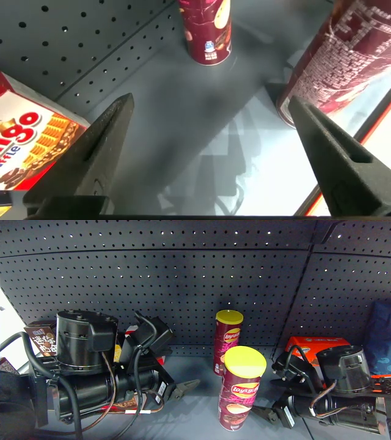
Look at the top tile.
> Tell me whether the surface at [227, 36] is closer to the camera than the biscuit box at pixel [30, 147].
no
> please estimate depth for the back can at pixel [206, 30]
23.5 cm
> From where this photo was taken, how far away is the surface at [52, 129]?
20.8 cm
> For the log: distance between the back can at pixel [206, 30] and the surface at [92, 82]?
16.7 cm
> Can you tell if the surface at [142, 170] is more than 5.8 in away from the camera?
yes
